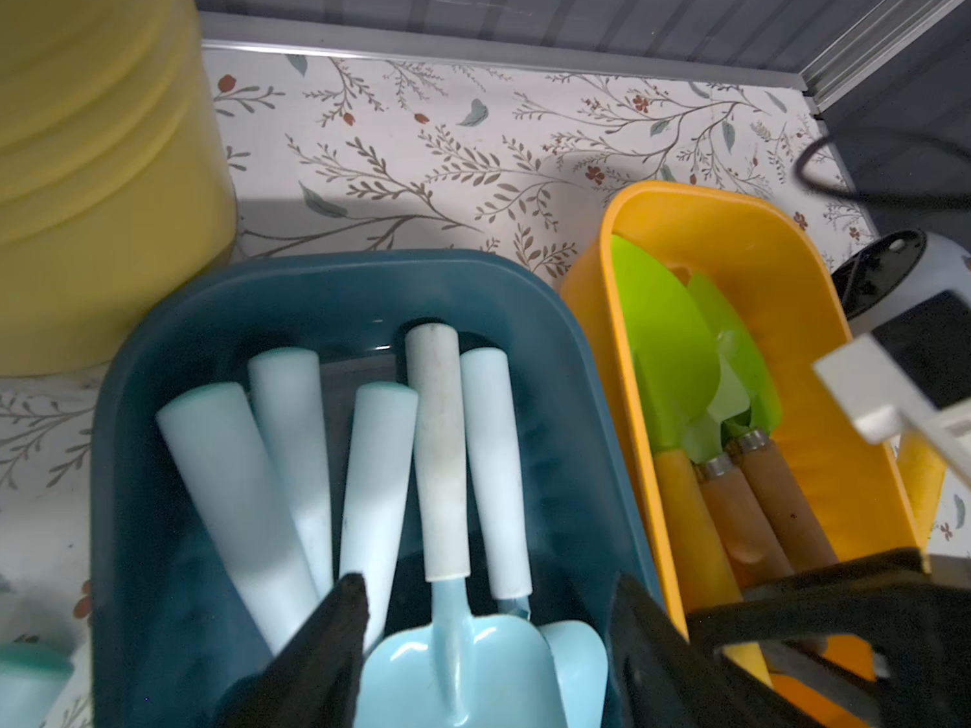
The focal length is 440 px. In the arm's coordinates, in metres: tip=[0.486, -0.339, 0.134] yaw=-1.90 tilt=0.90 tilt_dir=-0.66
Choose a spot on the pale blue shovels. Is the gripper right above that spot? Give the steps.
Pale blue shovels: pixel (436, 430)
Spot straight below the gripper: (393, 563)
Offset right in the picture ≈ 0.008 m
Offset up in the picture ≈ 0.047 m
Picture right, in the arm's axes = (cos(yaw), sin(yaw)) = (cos(-1.90), sin(-1.90)) = (-0.323, -0.946)
Picture up, in the arm's axes = (-sin(yaw), cos(yaw)) = (0.946, -0.323)
Move = offset right × picture right + offset up × picture up = 0.008 × (-0.323, -0.946) + 0.047 × (0.946, -0.323) = (0.042, -0.023) m
New position = tip + move = (0.486, -0.339) + (0.042, -0.023) = (0.528, -0.362) m
Distance to move = √(0.042² + (-0.023)²) = 0.048 m
Lined up (within 0.02 m)? 0.048 ≥ 0.02, so no
